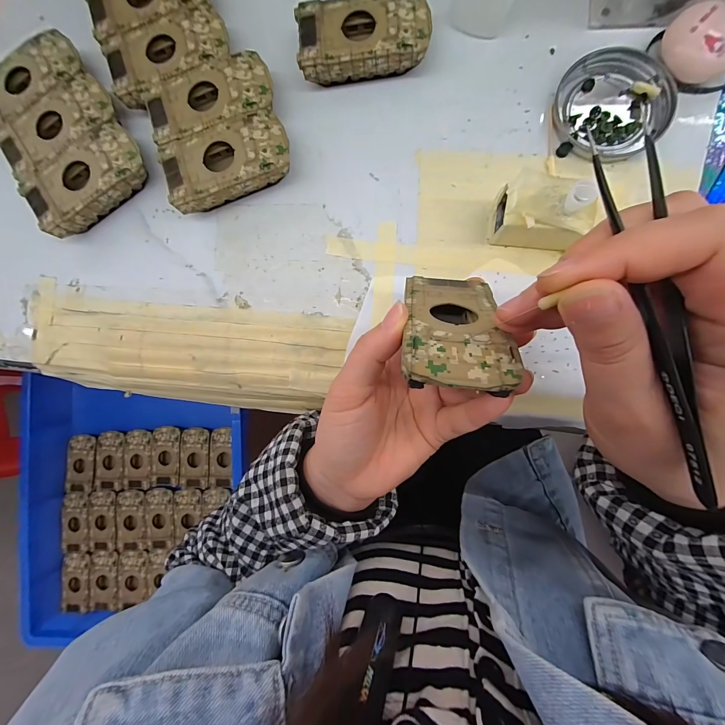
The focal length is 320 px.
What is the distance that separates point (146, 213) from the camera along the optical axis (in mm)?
273

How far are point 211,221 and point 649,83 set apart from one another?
1.143 ft

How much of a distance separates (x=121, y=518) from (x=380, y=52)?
2.354ft

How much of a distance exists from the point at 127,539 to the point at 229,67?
674mm

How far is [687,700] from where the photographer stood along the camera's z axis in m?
0.139

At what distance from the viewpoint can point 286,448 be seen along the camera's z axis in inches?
8.22

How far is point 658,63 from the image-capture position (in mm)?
233

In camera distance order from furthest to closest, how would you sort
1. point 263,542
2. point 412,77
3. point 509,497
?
1. point 509,497
2. point 412,77
3. point 263,542

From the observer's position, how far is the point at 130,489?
552 millimetres

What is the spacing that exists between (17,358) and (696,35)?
568 mm

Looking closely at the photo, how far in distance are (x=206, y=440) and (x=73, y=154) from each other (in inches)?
16.29

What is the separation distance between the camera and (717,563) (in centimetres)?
13.8

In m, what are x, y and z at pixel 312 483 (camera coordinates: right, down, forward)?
(-0.032, 0.078, 0.208)

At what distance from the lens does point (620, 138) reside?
23.8cm

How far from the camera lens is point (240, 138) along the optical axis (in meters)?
0.242

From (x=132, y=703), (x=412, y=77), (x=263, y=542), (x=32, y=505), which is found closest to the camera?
(x=132, y=703)

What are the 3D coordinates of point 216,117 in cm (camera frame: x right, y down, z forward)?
(-11.0, -18.5, 24.4)

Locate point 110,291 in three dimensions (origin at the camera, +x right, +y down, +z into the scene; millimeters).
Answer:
(-213, -60, 274)

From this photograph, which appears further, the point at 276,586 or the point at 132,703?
the point at 276,586

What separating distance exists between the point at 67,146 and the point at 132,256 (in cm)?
9.3

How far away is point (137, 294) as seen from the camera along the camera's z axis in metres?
0.271

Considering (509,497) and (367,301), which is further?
(509,497)

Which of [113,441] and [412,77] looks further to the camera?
[113,441]
